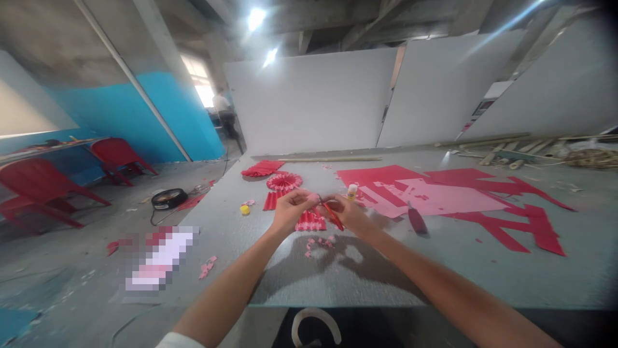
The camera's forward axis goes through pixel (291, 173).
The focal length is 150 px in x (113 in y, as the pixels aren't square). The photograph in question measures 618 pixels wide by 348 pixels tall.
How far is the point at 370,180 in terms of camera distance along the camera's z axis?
0.630 metres

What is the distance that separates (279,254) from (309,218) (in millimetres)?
144

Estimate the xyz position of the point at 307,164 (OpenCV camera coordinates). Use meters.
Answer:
(0.083, -0.064, 0.815)

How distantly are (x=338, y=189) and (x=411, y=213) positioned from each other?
230 millimetres

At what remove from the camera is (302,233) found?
40.4cm

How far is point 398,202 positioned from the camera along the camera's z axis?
0.491 meters

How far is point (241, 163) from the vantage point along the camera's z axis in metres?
0.922

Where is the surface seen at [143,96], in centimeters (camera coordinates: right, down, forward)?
(-246.7, -171.2, 255.1)

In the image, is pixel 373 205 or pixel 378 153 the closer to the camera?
pixel 373 205

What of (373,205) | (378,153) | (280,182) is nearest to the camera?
(373,205)

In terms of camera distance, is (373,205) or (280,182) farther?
(280,182)

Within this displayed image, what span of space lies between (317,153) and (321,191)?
0.478m

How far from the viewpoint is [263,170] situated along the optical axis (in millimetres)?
773

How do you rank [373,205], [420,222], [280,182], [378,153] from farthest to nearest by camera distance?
[378,153], [280,182], [373,205], [420,222]

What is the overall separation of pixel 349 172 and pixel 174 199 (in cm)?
223.2

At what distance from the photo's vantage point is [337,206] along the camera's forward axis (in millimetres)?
360

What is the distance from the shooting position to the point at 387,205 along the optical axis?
0.482 m

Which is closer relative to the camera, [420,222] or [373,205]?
[420,222]

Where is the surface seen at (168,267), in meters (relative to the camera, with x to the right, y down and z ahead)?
(-0.310, 0.313, 0.386)

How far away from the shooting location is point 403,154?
0.885m

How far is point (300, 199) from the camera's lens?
36.5 centimetres

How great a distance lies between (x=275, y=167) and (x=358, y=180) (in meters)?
0.412

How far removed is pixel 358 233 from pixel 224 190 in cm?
56.0
